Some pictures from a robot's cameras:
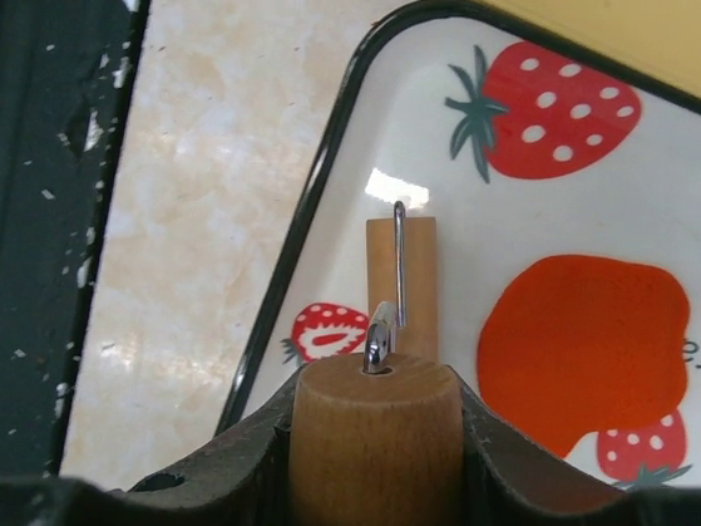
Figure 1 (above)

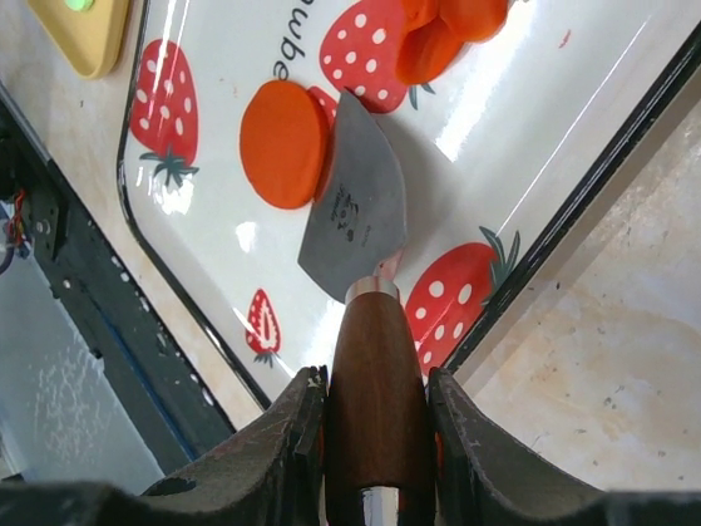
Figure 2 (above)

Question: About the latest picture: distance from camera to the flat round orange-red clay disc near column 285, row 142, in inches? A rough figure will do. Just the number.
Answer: 11

